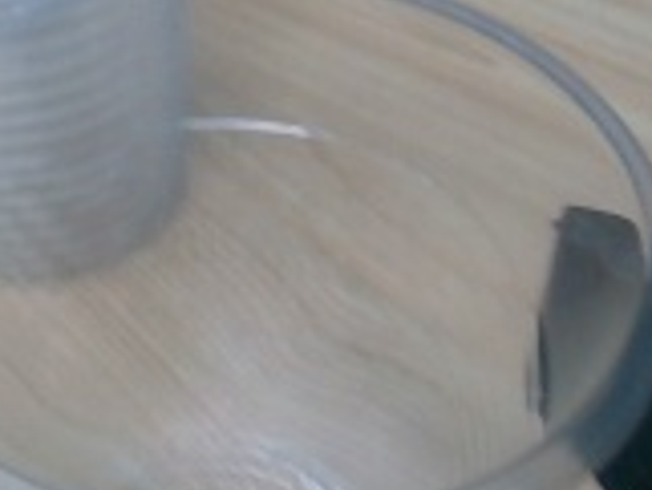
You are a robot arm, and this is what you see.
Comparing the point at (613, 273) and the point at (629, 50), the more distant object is the point at (629, 50).
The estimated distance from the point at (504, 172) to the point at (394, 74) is 22 mm.
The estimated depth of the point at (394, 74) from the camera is 123 mm.
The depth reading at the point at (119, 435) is 161 mm.
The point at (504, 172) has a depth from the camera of 110 mm.
